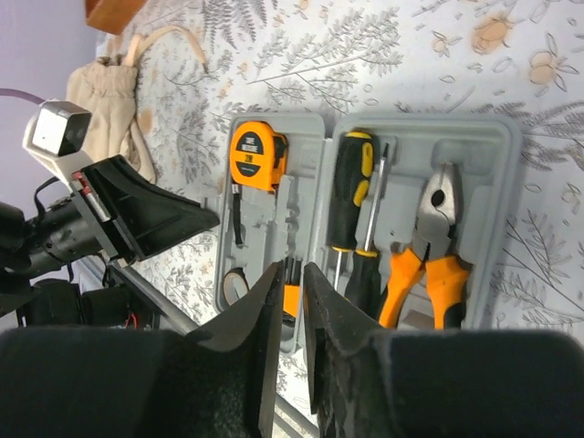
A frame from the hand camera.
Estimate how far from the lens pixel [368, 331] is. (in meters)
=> Its depth is about 0.075 m.
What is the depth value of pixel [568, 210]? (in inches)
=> 7.3 in.
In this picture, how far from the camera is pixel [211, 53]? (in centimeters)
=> Roughly 40.2 cm.
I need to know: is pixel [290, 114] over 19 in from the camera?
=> No.
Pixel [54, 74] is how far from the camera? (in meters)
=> I'd estimate 0.664 m.
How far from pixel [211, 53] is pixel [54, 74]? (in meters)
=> ~0.452 m
